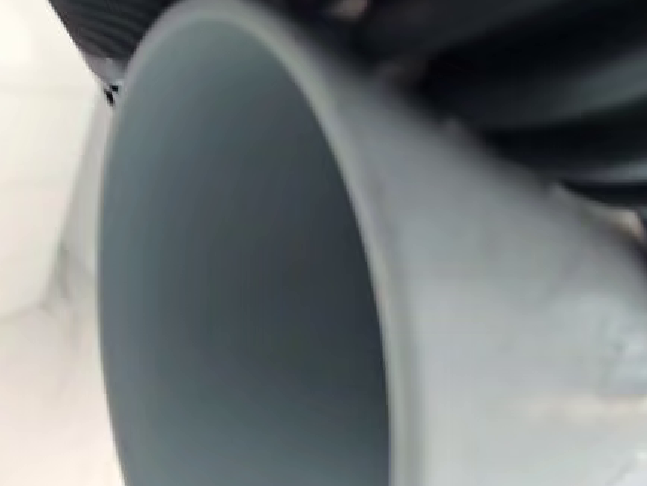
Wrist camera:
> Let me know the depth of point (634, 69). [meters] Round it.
0.05 meters.
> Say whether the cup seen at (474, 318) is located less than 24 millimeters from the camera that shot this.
No.
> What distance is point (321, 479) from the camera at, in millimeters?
101 millimeters.
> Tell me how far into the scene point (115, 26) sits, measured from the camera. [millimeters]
79 millimeters.
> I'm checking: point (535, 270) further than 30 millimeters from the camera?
Yes.
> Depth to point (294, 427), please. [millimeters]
107 millimeters.
